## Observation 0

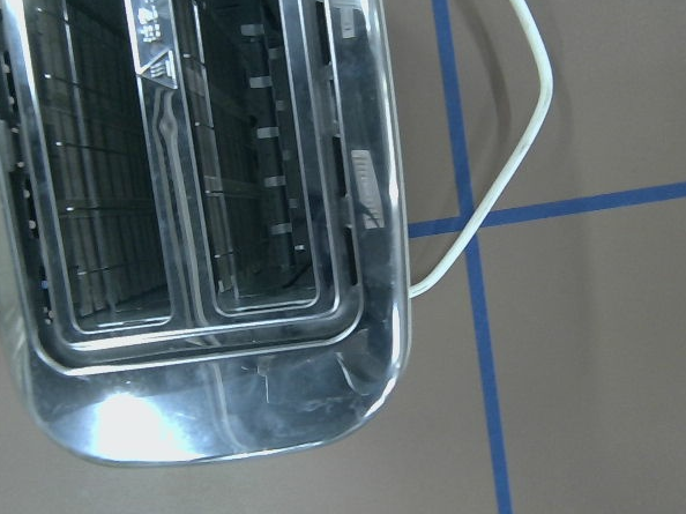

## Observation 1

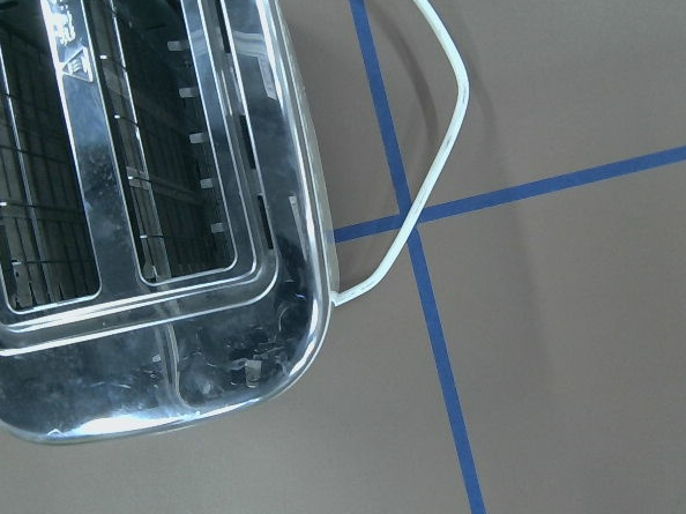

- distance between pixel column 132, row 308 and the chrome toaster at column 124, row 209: 3.9 centimetres
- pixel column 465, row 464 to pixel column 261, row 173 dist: 28.7 centimetres
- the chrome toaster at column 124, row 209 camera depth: 20.9 centimetres
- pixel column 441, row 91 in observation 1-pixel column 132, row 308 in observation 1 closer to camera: pixel column 132, row 308 in observation 1
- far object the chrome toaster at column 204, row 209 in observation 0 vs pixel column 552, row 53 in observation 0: pixel column 552, row 53 in observation 0
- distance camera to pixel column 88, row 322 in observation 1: 20.7 centimetres
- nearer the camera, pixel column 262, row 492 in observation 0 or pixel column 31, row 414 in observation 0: pixel column 31, row 414 in observation 0
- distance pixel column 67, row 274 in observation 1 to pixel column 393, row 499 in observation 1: 27.5 centimetres
